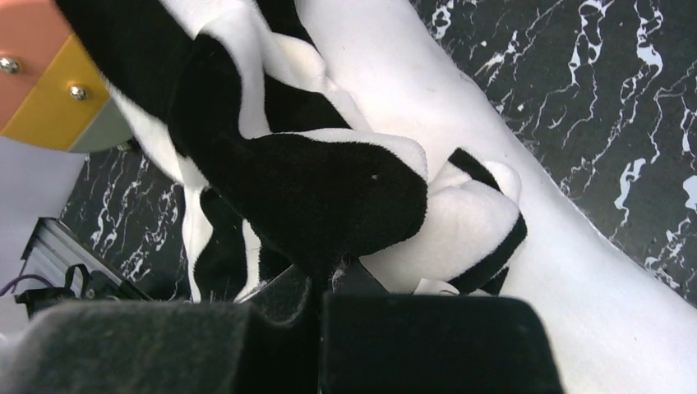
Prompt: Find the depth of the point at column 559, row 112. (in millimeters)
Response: 370

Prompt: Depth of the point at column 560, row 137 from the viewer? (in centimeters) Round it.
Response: 37

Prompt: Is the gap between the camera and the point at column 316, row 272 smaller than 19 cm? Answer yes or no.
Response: Yes.

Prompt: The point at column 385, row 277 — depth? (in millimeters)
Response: 154

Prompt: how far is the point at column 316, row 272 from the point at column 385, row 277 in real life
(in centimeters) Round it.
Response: 6

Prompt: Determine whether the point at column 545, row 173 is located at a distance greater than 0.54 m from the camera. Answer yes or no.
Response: No.

